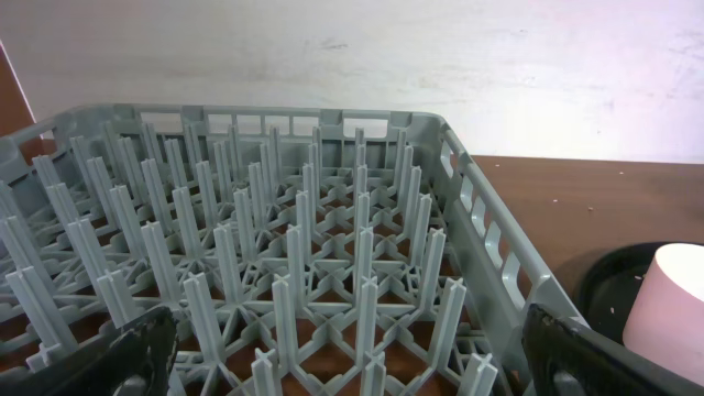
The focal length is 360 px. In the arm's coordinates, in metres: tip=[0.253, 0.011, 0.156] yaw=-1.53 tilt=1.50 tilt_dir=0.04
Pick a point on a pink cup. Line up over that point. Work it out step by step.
Pink cup: at (671, 308)
Going straight down, the gripper lands: below the image
Offset right in the image ≈ 0.218 m
Offset up in the image ≈ 0.102 m
Image right, in the arm's axes = (cos(yaw), sin(yaw)) = (cos(-1.53), sin(-1.53)) = (0.041, -0.999)
Image up, in the arm's axes = (-sin(yaw), cos(yaw)) = (0.999, 0.041)
Move = offset right × image right + offset up × image up = 0.218 × (0.041, -0.999) + 0.102 × (0.999, 0.041) = (0.111, -0.214) m
New position = tip + move = (0.253, 0.011) + (0.111, -0.214) = (0.364, -0.203) m
Length of the move = √(0.111² + (-0.214)²) = 0.241 m
Lined up before the move (within 0.02 m)? 0.241 ≥ 0.02, so no
